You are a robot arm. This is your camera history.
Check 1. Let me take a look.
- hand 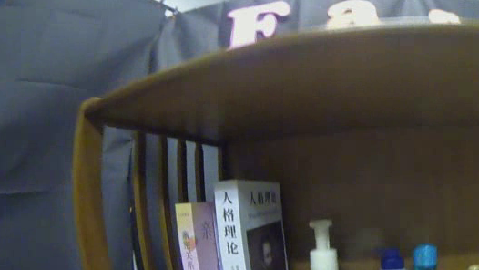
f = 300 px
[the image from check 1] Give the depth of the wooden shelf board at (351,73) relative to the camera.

28.3 cm.

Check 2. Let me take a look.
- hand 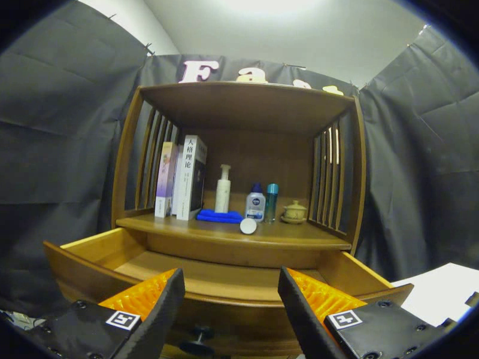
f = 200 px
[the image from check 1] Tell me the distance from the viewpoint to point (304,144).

55.8 cm.

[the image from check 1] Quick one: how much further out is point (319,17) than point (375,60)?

96.9 cm.

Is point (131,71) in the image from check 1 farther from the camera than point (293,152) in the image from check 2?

Yes.

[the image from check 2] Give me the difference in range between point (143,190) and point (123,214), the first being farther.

12.7 cm.

